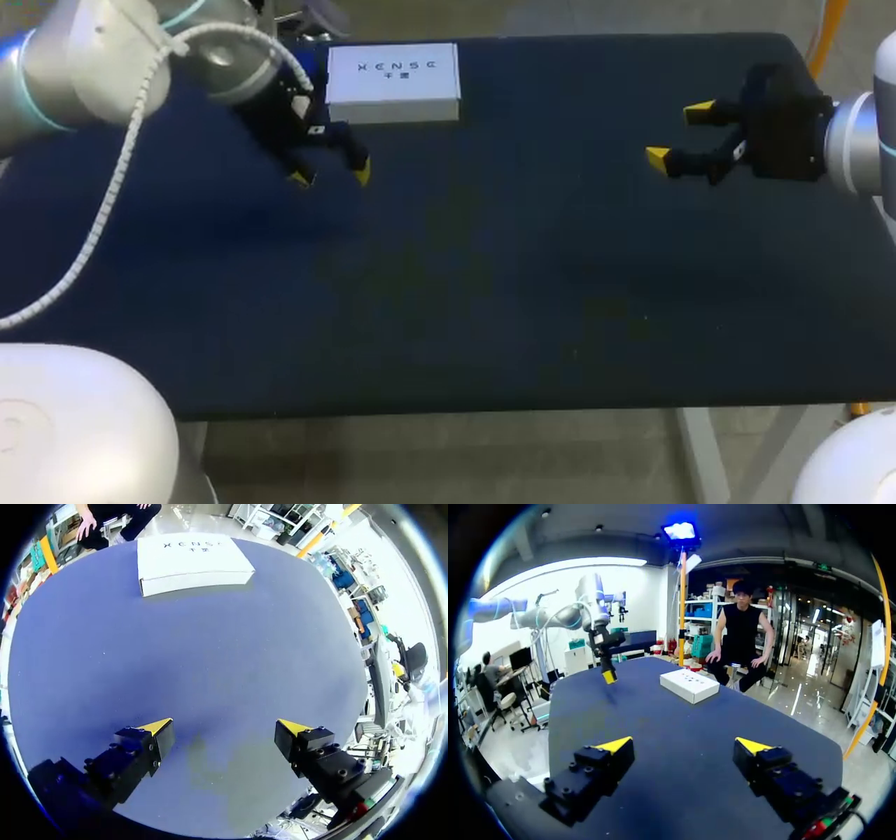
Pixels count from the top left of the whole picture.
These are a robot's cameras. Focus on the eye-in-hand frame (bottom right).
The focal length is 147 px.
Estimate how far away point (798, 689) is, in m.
2.323
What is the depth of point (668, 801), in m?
0.199
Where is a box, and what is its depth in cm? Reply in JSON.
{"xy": [689, 685], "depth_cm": 53.6}
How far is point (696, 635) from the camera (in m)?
2.854
